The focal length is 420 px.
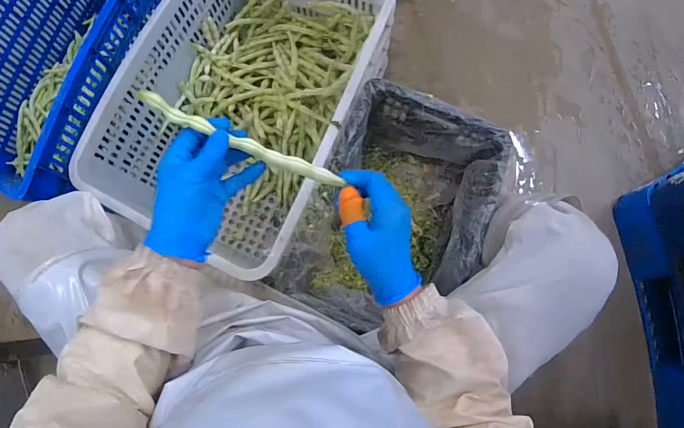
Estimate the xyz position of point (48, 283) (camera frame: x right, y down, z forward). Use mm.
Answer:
(-336, 88, 394)

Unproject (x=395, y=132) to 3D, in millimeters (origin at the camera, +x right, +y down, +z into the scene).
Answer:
(103, -151, 777)

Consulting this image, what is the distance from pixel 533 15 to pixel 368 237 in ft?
2.686

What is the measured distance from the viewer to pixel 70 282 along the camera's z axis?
402 millimetres

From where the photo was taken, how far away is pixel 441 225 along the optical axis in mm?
805

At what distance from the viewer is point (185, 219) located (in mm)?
352

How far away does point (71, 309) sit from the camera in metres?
0.397

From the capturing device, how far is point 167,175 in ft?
1.191

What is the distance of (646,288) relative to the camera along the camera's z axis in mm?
717

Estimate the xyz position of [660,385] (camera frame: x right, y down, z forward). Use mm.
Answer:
(742, 405, 692)

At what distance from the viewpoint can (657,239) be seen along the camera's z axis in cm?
65.3

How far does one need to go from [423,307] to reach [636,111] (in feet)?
2.706

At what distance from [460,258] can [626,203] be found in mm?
428

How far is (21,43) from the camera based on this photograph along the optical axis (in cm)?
72.2

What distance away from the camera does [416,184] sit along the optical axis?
2.729 ft
